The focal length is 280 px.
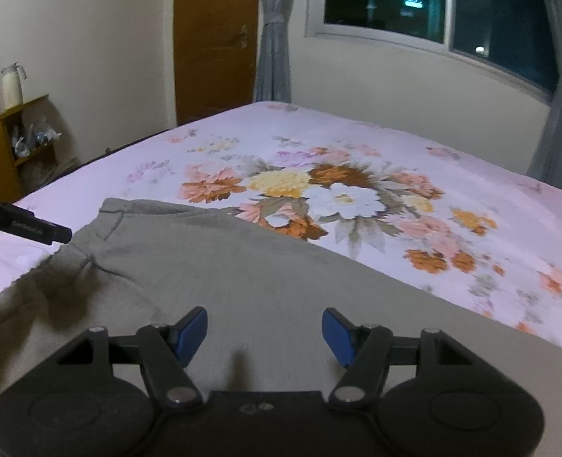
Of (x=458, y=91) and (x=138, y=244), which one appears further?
(x=458, y=91)

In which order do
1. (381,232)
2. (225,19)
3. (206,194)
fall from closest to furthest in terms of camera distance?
(381,232) < (206,194) < (225,19)

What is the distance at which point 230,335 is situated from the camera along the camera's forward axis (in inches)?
8.74

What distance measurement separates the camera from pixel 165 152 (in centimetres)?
59.8

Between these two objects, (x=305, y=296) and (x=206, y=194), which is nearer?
(x=305, y=296)

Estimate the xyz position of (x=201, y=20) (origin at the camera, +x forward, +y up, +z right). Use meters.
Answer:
(1.795, 1.710, -0.620)

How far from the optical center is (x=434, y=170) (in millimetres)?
686

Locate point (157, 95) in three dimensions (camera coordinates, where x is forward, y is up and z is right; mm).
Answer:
(2183, 1216, -1087)

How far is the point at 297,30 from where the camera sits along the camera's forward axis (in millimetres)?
1584

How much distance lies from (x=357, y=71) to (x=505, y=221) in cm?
145.7

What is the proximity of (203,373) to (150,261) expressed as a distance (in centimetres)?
13.8

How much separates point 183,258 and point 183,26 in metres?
2.486

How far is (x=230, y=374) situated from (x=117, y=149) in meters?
2.418

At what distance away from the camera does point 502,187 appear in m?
0.685

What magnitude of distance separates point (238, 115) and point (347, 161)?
0.489 meters

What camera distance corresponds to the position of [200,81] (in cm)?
209.1

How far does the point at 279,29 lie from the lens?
4.979 feet

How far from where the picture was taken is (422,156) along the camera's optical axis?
2.606 ft

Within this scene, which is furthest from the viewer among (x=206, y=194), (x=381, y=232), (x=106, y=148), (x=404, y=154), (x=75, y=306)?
(x=106, y=148)

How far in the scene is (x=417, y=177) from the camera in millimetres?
621

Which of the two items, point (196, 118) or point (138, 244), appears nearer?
point (138, 244)

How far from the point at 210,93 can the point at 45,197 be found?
199.4 cm

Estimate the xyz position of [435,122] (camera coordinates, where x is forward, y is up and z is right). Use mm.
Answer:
(1481, 664, 955)
